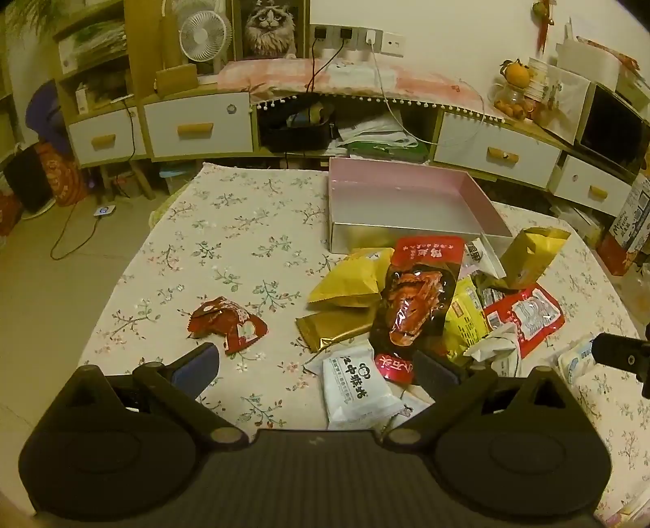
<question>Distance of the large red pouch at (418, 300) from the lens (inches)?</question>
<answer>10.1 inches</answer>
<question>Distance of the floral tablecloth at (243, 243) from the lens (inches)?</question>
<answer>14.3 inches</answer>
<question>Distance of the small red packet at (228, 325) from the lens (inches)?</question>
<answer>10.1 inches</answer>
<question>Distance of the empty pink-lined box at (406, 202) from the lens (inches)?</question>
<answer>17.9 inches</answer>
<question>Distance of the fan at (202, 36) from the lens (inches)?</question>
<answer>25.9 inches</answer>
